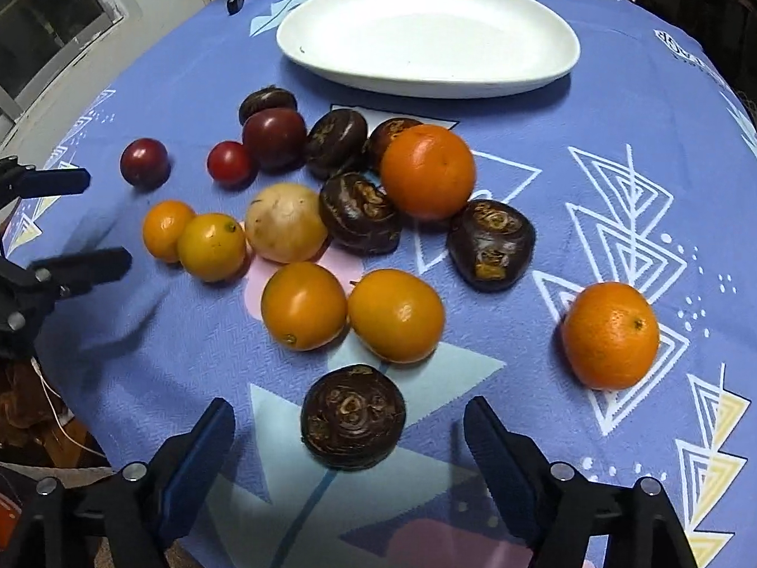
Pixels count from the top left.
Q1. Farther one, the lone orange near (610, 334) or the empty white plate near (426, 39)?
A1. The empty white plate.

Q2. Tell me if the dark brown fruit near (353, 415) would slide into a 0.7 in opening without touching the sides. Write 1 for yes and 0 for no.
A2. 0

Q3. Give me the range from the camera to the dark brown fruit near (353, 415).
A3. 5 in.

